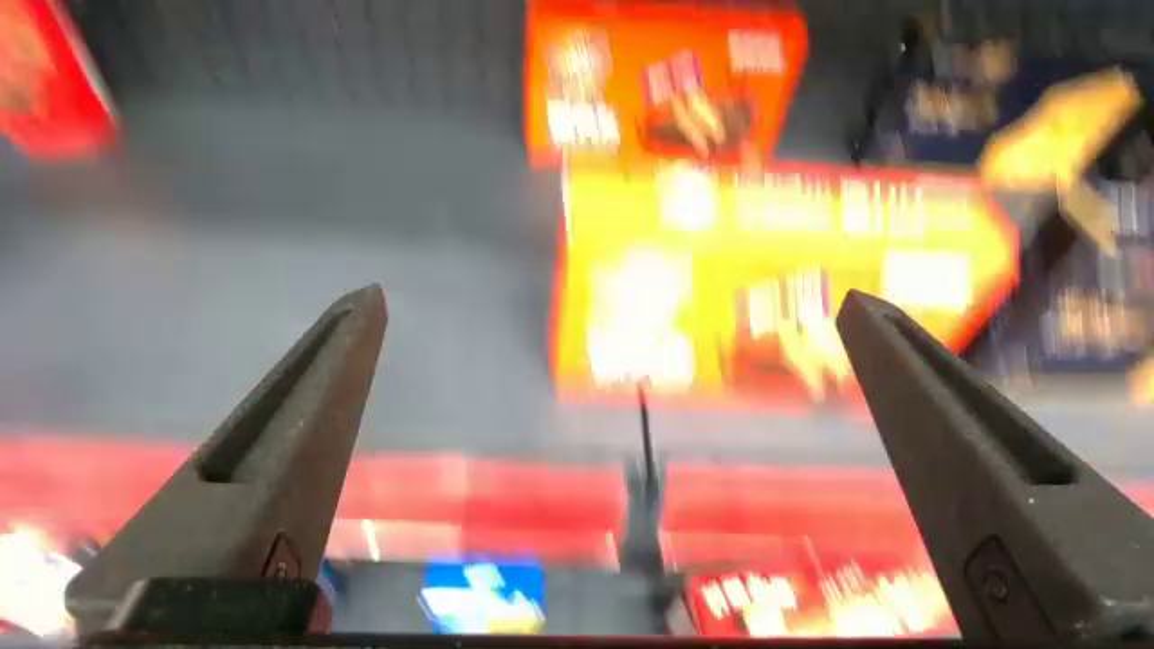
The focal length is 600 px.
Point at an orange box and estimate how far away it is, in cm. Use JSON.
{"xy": [659, 80], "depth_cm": 39.5}
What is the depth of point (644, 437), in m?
0.278
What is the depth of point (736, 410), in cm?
28.8
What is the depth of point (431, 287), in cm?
33.0
